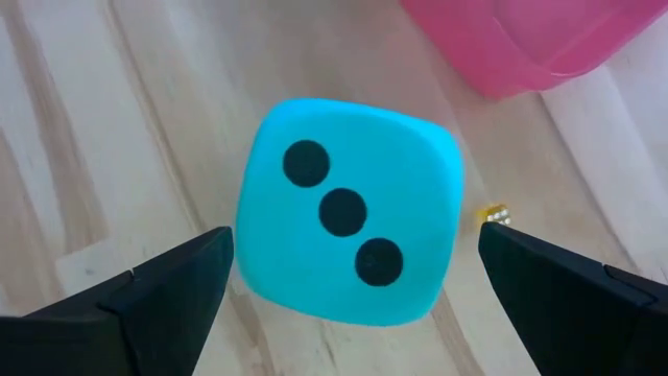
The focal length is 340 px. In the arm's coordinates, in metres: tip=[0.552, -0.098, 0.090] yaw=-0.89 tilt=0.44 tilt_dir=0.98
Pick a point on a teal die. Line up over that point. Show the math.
Teal die: pixel (353, 186)
Where the gripper would land: (365, 240)
Gap right in the picture: about -0.004 m
Gap up in the picture: about 0.019 m
Picture right, in the arm's axes = (cos(yaw), sin(yaw)) = (cos(-0.89), sin(-0.89)) = (0.629, -0.777)
Picture up, in the arm's axes = (-sin(yaw), cos(yaw)) = (0.777, 0.629)
Move = gap right * picture right + gap up * picture up = -0.004 * (0.629, -0.777) + 0.019 * (0.777, 0.629) = (0.012, 0.015) m
New position = tip + move = (0.552, -0.098) + (0.012, 0.015) = (0.564, -0.083) m
Length of the move = sqrt(0.012^2 + 0.015^2) = 0.019 m
Lined up before the move (within 0.02 m)? 0.019 < 0.02, so yes
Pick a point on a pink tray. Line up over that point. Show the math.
Pink tray: pixel (541, 47)
Where the gripper would land: (365, 240)
Gap right in the picture: about 0.097 m
Gap up in the picture: about 0.102 m
Picture right, in the arm's axes = (cos(yaw), sin(yaw)) = (cos(-0.89), sin(-0.89)) = (0.629, -0.777)
Picture up, in the arm's axes = (-sin(yaw), cos(yaw)) = (0.777, 0.629)
Move = gap right * picture right + gap up * picture up = 0.097 * (0.629, -0.777) + 0.102 * (0.777, 0.629) = (0.140, -0.011) m
New position = tip + move = (0.552, -0.098) + (0.140, -0.011) = (0.692, -0.109) m
Length of the move = sqrt(0.140^2 + (-0.011)^2) = 0.140 m
Lined up before the move (within 0.02 m)? 0.140 >= 0.02, so no
